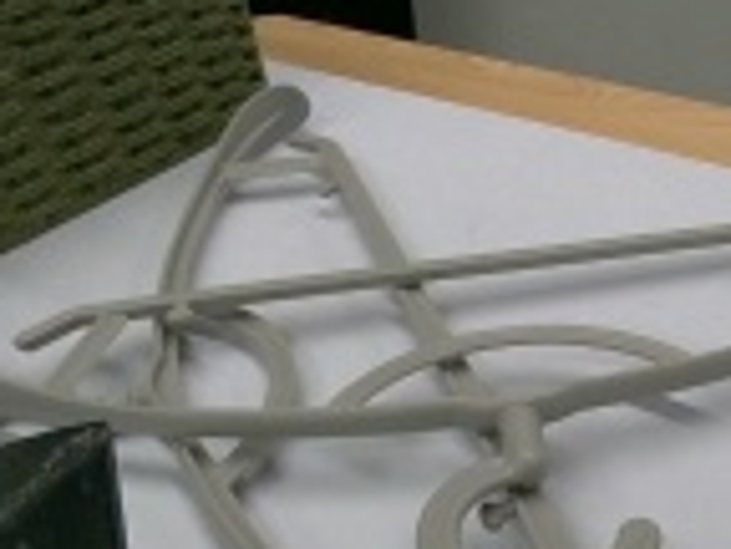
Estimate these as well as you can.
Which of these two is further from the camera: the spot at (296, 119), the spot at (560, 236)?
spot at (296, 119)

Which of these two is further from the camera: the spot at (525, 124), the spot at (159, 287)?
spot at (525, 124)

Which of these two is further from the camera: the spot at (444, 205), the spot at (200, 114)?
spot at (200, 114)

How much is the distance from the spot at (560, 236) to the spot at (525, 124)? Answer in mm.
111

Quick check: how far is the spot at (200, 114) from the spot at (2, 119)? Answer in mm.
99

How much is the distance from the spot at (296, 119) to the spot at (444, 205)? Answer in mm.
118

